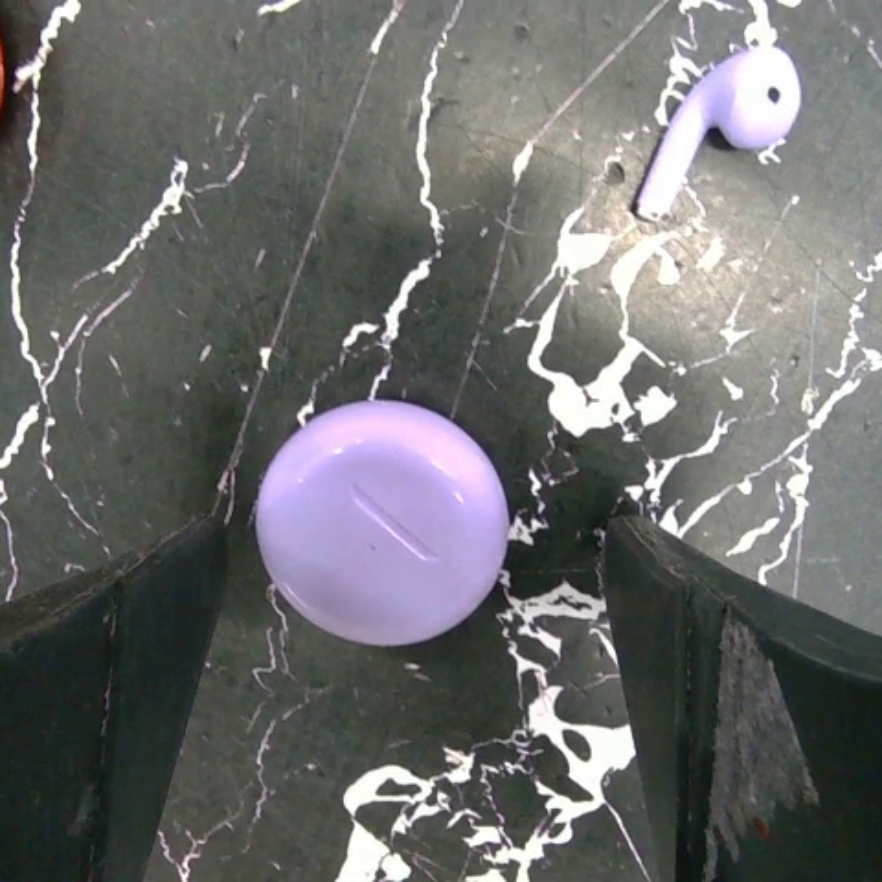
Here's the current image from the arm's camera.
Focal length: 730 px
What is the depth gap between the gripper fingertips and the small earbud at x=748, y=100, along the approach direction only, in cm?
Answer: The small earbud at x=748, y=100: 3.6 cm.
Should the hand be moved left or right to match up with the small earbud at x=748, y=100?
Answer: Right for the small earbud at x=748, y=100.
